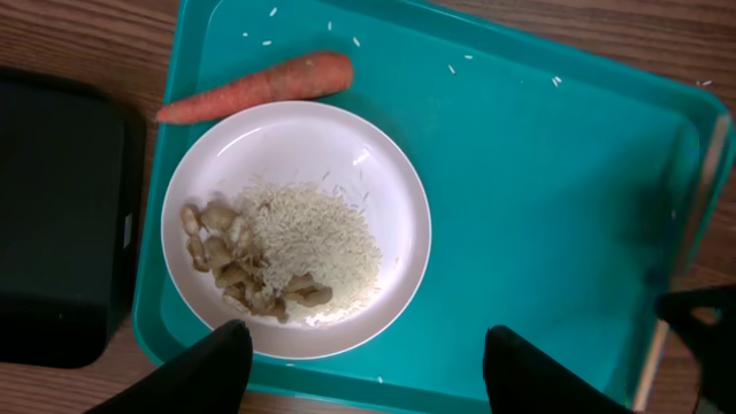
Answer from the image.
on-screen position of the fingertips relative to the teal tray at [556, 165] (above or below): below
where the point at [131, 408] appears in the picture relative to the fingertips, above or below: below
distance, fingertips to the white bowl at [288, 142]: 190 mm
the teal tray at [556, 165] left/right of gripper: right
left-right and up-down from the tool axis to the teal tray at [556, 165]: 145 mm to the right; 24 mm down
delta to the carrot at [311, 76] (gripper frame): 36 mm to the left; 44 mm up; 174 mm forward
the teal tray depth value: 287 mm
